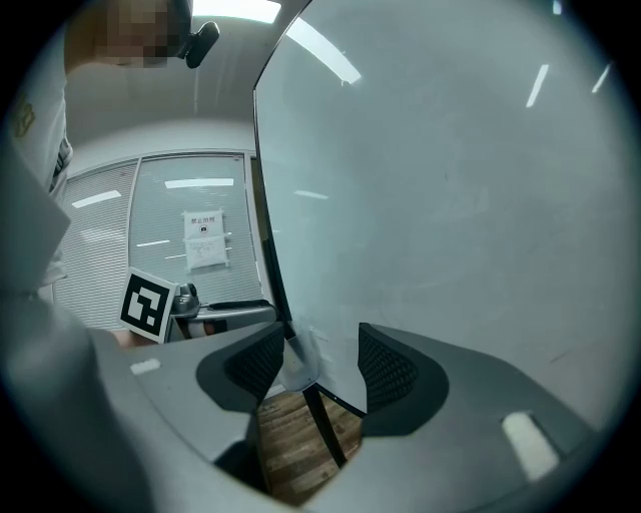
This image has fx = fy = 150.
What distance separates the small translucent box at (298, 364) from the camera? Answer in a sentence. The small translucent box at (298, 364) is at a depth of 19.4 centimetres.
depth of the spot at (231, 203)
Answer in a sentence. Looking through the camera, the spot at (231, 203) is about 118.2 centimetres away.
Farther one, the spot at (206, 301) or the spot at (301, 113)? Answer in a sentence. Of the spot at (206, 301) and the spot at (301, 113), the one farther from the camera is the spot at (206, 301).
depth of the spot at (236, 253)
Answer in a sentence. The spot at (236, 253) lies at roughly 114.8 centimetres from the camera.
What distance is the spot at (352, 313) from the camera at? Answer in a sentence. Seen from the camera, the spot at (352, 313) lies at a depth of 15.9 centimetres.
